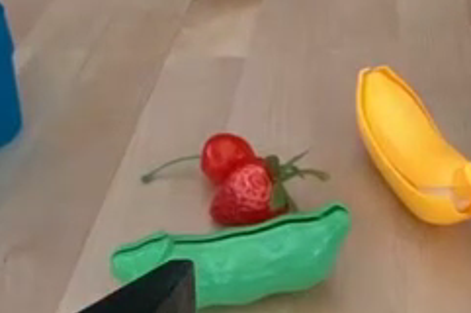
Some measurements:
(1) How wide is the yellow banana at <421, 147>, so I know how far to open the claw? Answer in a sentence.
Solution: From the image, the width of the yellow banana at <421, 147> is estimated at 33 mm.
(2) Which is nearer in depth, the green pea pod at <237, 259> or the yellow banana at <421, 147>? Answer in a sentence.
Solution: When the green pea pod at <237, 259> and the yellow banana at <421, 147> are compared by distance to the camera, the closer is the green pea pod.
